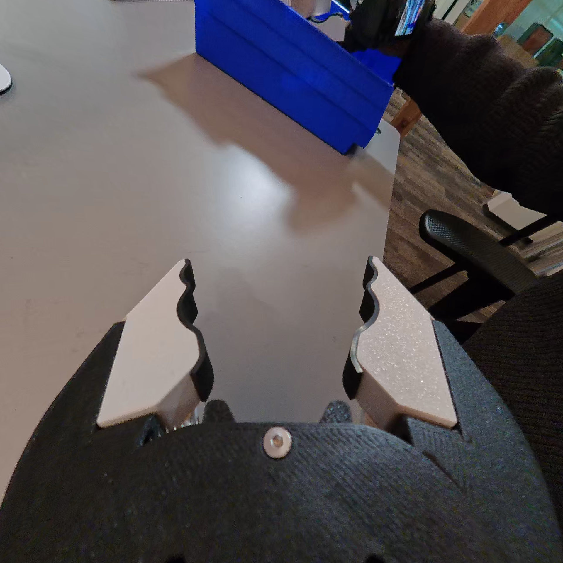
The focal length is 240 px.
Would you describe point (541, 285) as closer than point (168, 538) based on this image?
No

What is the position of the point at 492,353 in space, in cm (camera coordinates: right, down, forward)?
(22.4, 7.6, 25.1)

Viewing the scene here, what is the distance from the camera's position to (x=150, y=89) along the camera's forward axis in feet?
0.884

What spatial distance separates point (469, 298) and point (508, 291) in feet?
0.192

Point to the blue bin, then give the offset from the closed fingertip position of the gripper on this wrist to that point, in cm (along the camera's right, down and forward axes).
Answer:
(289,70), offset (1.1, -26.6, 16.1)

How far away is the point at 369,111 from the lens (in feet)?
1.025

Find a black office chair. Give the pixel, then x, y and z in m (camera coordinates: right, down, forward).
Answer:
(475, 259), at (0.260, -0.030, 0.316)

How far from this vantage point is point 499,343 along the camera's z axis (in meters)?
0.252

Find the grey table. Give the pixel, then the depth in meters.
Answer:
(91, 182), 0.190 meters

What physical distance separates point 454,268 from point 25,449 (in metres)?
0.943

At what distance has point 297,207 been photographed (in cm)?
27.5

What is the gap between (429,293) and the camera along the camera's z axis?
1507 millimetres

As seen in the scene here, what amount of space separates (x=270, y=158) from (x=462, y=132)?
0.279 m

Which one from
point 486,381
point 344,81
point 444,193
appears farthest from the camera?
point 444,193

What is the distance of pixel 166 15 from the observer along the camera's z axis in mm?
361

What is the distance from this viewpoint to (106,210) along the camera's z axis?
0.184m

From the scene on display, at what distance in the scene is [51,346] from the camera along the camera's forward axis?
0.134 meters

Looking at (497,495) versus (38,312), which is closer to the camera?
(497,495)

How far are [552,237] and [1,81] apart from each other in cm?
356.9

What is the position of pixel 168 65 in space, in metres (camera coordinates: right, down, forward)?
(-0.146, -0.277, 0.303)
